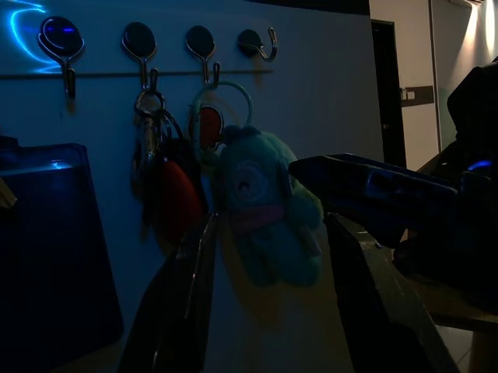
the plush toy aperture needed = 46 mm
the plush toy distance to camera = 172 mm
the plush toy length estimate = 96 mm
